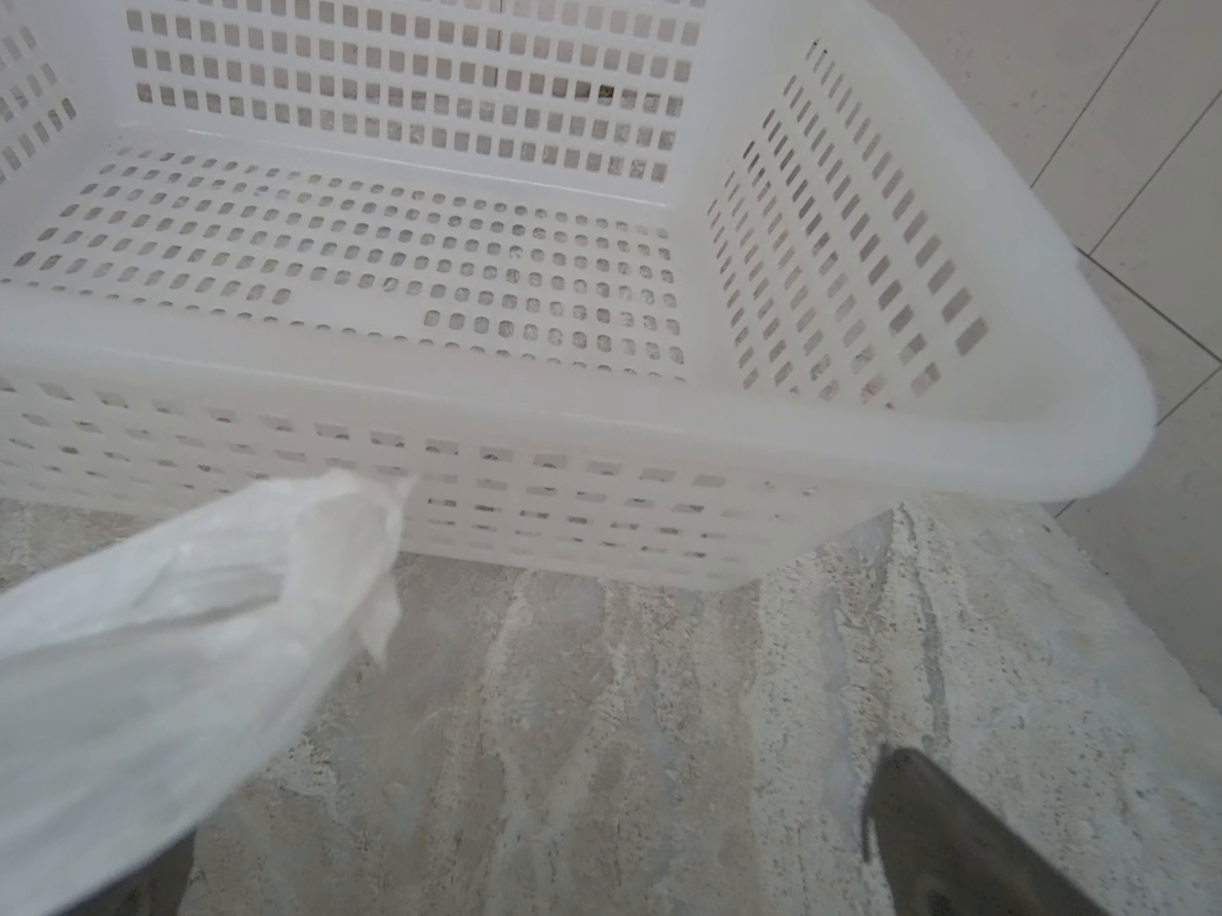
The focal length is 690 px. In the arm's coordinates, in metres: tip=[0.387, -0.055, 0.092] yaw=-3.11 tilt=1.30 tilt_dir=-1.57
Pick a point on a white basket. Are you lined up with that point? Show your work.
White basket: pixel (206, 173)
Going straight down, the gripper lands at: (504, 912)
Error right in the image ≈ -0.151 m
Error up in the image ≈ 0.258 m
Image right, in the arm's axes = (cos(yaw), sin(yaw)) = (cos(-3.11), sin(-3.11)) = (-1.000, -0.032)
Image up, in the arm's axes = (-sin(yaw), cos(yaw)) = (0.032, -1.000)
Move = error right × image right + error up × image up = -0.151 × (-1.000, -0.032) + 0.258 × (0.032, -1.000) = (0.159, -0.253) m
New position = tip + move = (0.387, -0.055) + (0.159, -0.253) = (0.546, -0.308) m
Length of the move = √(0.159² + (-0.253)²) = 0.299 m
Lined up (within 0.02 m)? 0.299 ≥ 0.02, so no
